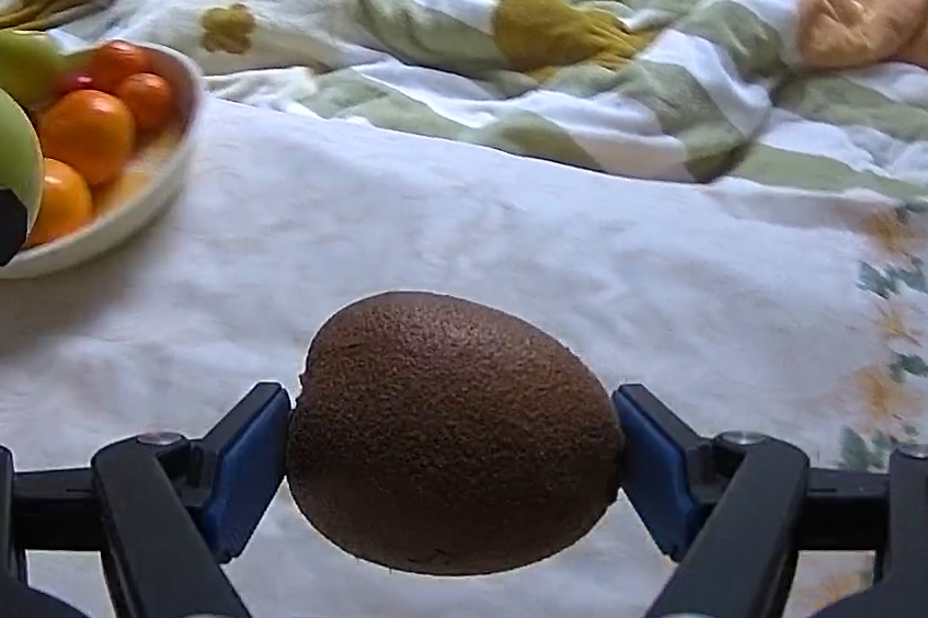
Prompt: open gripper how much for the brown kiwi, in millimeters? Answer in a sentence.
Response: Side to side, the width of the brown kiwi is about 51 mm.

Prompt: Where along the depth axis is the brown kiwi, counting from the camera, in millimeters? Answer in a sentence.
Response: The range from the camera to the brown kiwi is 116 mm.

